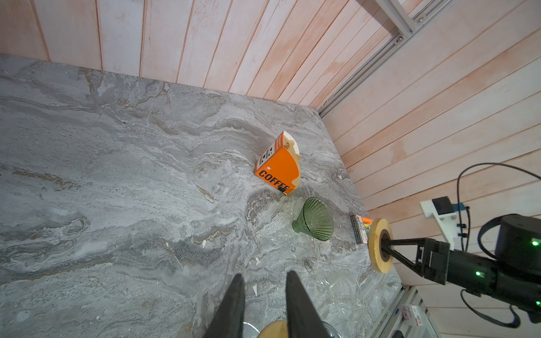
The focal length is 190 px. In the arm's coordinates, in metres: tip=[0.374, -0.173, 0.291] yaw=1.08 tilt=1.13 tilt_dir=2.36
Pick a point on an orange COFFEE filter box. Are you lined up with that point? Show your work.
Orange COFFEE filter box: pixel (277, 167)
Spot straight below the gripper: (170, 301)
Error right in the picture ≈ 0.167 m
Error up in the picture ≈ 0.254 m
Picture right, in the arm's axes = (cos(yaw), sin(yaw)) = (cos(1.08), sin(1.08)) = (0.471, 0.882)
Picture up, in the arm's axes = (-sin(yaw), cos(yaw)) = (-0.882, 0.471)
Move = error right × picture right + error up × picture up = 0.167 × (0.471, 0.882) + 0.254 × (-0.882, 0.471) = (-0.145, 0.267) m
Target = tip + move = (0.374, -0.173) + (-0.145, 0.267) = (0.229, 0.094) m
Distance to move = √((-0.145)² + 0.267²) = 0.304 m
Lined up (within 0.02 m)? 0.304 ≥ 0.02, so no
